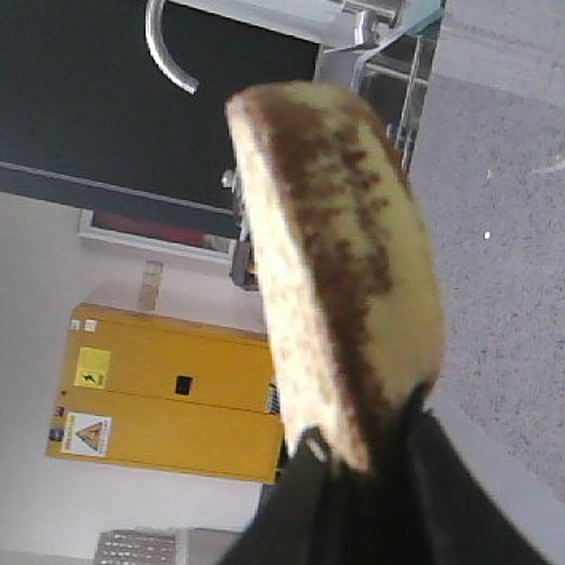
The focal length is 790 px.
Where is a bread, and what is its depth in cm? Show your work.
Location: (336, 224)
Edge pixels: (311, 84), (380, 457)
Span in the image = sqrt((380 - 311)**2 + (457 - 84)**2) = 379 px
Real span ~ 5.3 cm
Distance = focal length * real span / span in the image = 790 * 5.3 / 379 = 11.0 cm
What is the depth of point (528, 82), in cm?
67.2
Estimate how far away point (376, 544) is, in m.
0.09
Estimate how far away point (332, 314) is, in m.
0.10
